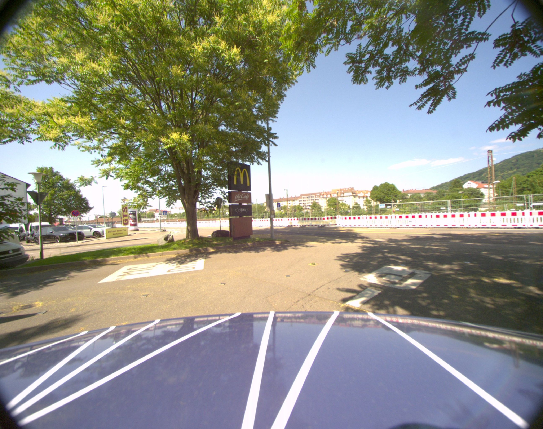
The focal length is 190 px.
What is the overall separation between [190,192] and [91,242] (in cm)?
1684

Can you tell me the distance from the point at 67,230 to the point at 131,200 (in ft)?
59.0

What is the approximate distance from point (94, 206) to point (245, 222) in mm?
70817

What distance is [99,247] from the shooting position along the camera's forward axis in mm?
15532

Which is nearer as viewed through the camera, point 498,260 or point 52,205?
point 498,260

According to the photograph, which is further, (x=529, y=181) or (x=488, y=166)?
(x=488, y=166)

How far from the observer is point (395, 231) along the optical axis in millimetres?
13803

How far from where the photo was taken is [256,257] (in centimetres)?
738

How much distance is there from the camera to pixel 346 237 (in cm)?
1310

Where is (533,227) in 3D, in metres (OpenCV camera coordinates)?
(14.89, 0.62, 10.88)

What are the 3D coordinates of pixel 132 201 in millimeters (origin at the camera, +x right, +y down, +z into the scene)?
(-7976, -847, 10864)

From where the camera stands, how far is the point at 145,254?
7894mm

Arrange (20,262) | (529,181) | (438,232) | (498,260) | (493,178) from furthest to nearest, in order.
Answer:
(493,178)
(529,181)
(438,232)
(20,262)
(498,260)

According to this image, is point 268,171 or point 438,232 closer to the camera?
point 268,171

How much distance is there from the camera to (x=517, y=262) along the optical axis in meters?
5.09

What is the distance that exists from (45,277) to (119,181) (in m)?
6.88

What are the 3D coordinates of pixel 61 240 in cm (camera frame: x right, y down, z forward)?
(-2105, 235, 1897)

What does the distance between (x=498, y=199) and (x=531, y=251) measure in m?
43.2

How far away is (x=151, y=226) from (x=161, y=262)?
4410 cm

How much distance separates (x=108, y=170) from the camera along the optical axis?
34.8 feet

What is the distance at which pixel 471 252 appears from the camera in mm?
6690

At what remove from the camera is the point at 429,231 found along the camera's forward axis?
43.5 ft

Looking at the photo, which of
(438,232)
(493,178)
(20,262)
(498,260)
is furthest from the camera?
(493,178)
